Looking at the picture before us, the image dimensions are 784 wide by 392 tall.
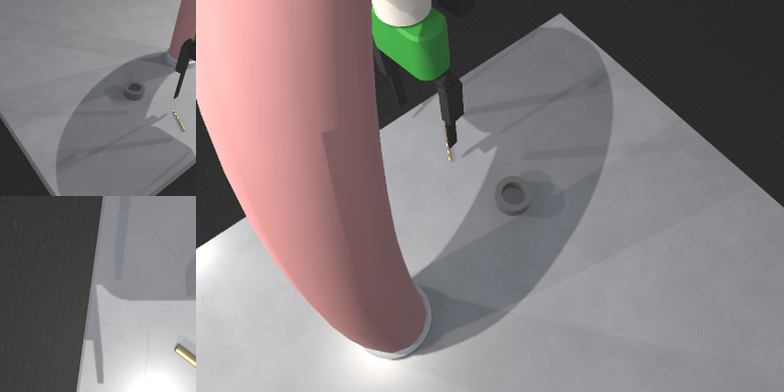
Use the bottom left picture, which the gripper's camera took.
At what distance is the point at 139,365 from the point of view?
0.616 ft

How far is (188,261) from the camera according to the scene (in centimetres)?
18.1

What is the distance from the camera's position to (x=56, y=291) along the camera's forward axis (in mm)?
1081

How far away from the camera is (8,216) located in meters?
1.10

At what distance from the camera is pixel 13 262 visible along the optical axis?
3.616 ft
